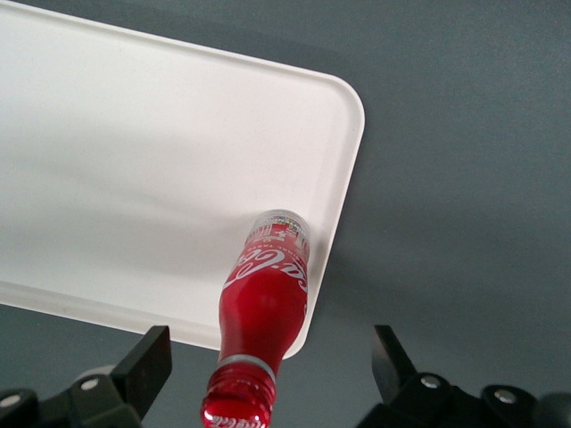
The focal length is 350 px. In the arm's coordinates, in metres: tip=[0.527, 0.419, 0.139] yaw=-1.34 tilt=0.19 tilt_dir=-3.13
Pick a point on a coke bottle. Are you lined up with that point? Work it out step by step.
Coke bottle: at (267, 294)
Going straight down, the gripper lands at: (271, 310)
Error right in the picture ≈ -0.003 m
Error up in the picture ≈ 0.004 m
Picture right, in the arm's axes = (cos(yaw), sin(yaw)) = (cos(-1.34), sin(-1.34)) = (0.229, -0.973)
Picture up, in the arm's axes = (-sin(yaw), cos(yaw)) = (0.973, 0.229)
Move = error right × picture right + error up × picture up = -0.003 × (0.229, -0.973) + 0.004 × (0.973, 0.229) = (0.003, 0.004) m
New position = tip + move = (0.527, 0.419) + (0.003, 0.004) = (0.530, 0.423) m
Length of the move = √(0.003² + 0.004²) = 0.005 m
Lined up (within 0.02 m)? 0.005 < 0.02, so yes
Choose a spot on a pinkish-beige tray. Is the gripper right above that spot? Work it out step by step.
Pinkish-beige tray: at (134, 134)
Going straight down, the gripper lands at: (271, 310)
Error right in the picture ≈ -0.123 m
Error up in the picture ≈ 0.078 m
Picture right, in the arm's axes = (cos(yaw), sin(yaw)) = (cos(-1.34), sin(-1.34)) = (0.229, -0.973)
Picture up, in the arm's axes = (-sin(yaw), cos(yaw)) = (0.973, 0.229)
Move = error right × picture right + error up × picture up = -0.123 × (0.229, -0.973) + 0.078 × (0.973, 0.229) = (0.048, 0.138) m
New position = tip + move = (0.527, 0.419) + (0.048, 0.138) = (0.575, 0.557) m
Length of the move = √(0.048² + 0.138²) = 0.146 m
Lined up (within 0.02 m)? 0.146 ≥ 0.02, so no
